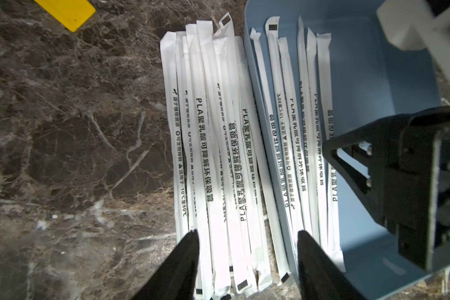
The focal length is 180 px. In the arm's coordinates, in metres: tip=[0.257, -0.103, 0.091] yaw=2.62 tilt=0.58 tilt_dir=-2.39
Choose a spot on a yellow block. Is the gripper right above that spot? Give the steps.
Yellow block: at (61, 1)
Where the gripper would land: (229, 202)
Gap right in the picture ≈ -0.143 m
Gap up in the picture ≈ 0.162 m
Picture right, in the arm's axes = (cos(yaw), sin(yaw)) = (cos(2.62), sin(2.62)) = (-0.867, 0.498)
Picture up, in the arm's axes = (-sin(yaw), cos(yaw)) = (-0.498, -0.867)
Move = gap right · picture right + gap up · picture up = -0.143 · (-0.867, 0.498) + 0.162 · (-0.498, -0.867) = (0.043, -0.212) m
New position = tip + move = (0.257, -0.103) + (0.043, -0.212) = (0.300, -0.315) m
Length of the move = √(0.043² + (-0.212)²) = 0.216 m
Lined up (within 0.02 m)? 0.216 ≥ 0.02, so no
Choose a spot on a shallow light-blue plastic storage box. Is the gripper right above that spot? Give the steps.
Shallow light-blue plastic storage box: at (384, 82)
Where the gripper would land: (229, 202)
Gap right in the picture ≈ 0.186 m
Gap up in the picture ≈ 0.122 m
Picture right, in the arm's axes = (cos(yaw), sin(yaw)) = (cos(2.62), sin(2.62)) = (-0.867, 0.498)
Picture up, in the arm's axes = (-sin(yaw), cos(yaw)) = (-0.498, -0.867)
Move = gap right · picture right + gap up · picture up = 0.186 · (-0.867, 0.498) + 0.122 · (-0.498, -0.867) = (-0.222, -0.013) m
New position = tip + move = (0.257, -0.103) + (-0.222, -0.013) = (0.035, -0.116) m
Length of the move = √((-0.222)² + (-0.013)²) = 0.222 m
Lined up (within 0.02 m)? 0.222 ≥ 0.02, so no
